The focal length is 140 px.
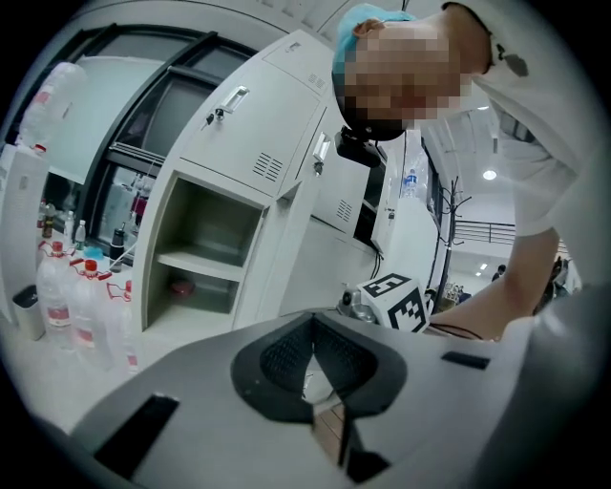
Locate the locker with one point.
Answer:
(278, 106)

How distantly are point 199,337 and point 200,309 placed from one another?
16.6 cm

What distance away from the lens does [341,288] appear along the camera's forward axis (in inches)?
20.83

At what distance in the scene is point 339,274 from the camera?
0.515m

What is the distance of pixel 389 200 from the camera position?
61.3cm

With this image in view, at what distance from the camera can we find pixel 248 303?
1.076 feet

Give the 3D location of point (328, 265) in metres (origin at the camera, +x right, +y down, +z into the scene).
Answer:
(0.078, 0.075, 0.482)

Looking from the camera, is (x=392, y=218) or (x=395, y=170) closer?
(x=392, y=218)

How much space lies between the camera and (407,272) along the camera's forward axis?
25.67 inches

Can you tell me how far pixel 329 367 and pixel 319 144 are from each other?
518mm

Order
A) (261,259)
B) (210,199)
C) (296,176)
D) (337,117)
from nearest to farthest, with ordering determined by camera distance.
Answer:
(261,259)
(296,176)
(337,117)
(210,199)

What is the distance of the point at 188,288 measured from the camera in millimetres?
525

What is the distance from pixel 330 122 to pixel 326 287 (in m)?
0.597

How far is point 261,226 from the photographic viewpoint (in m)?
0.358

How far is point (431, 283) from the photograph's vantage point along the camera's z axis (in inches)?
149.51

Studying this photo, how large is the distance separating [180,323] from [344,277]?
1.940 feet

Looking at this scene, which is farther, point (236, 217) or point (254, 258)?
point (236, 217)

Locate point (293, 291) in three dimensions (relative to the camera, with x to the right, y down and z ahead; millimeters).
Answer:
(-37, 147, 419)
